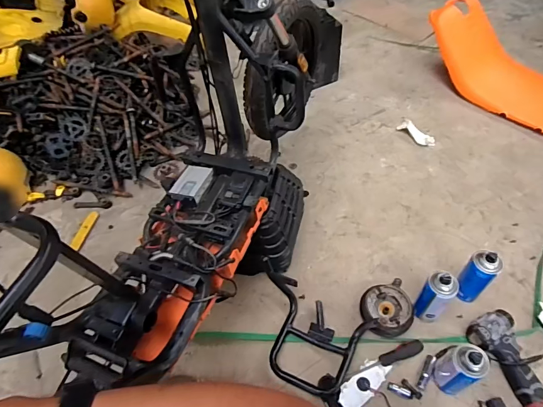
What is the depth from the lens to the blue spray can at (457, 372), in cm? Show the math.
Opposite edges: (435, 384), (485, 352)
Real span parallel to the image plane ~ 12.2 cm
Span in pixels = sqrt((485 - 435)**2 + (384 - 352)**2) = 59 px
Focal length ~ 370 px
Distance = focal length * real span / span in pixels = 370 * 12.2 / 59 = 76.5 cm
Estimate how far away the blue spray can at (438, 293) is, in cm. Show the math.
Opposite edges: (451, 274), (418, 318)
Real span parallel to the image plane ~ 12.8 cm
Span in pixels = sqrt((451 - 418)**2 + (318 - 274)**2) = 55 px
Distance = focal length * real span / span in pixels = 370 * 12.8 / 55 = 86.1 cm
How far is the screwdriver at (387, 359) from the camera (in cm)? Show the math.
Opposite edges: (351, 374), (424, 346)
Real span parallel to the image plane ~ 17.8 cm
Span in pixels = sqrt((424 - 351)**2 + (374 - 346)**2) = 78 px
Distance = focal length * real span / span in pixels = 370 * 17.8 / 78 = 84.4 cm
